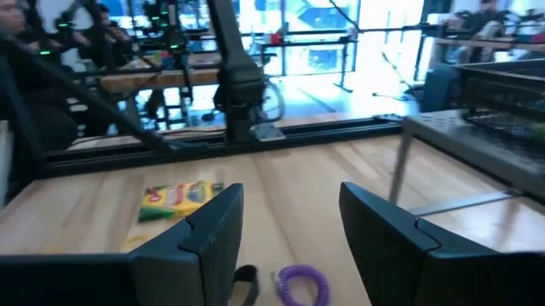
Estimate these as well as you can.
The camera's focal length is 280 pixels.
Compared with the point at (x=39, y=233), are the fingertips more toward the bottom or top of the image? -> top
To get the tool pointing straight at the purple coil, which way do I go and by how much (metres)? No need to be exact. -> 0.02 to the right / 0.15 down
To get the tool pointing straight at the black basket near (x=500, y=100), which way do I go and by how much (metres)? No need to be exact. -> 0.18 to the right / 0.02 up
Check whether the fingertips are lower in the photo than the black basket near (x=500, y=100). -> yes
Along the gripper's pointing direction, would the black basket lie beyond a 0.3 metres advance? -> no
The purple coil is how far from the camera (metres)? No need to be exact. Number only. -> 0.27
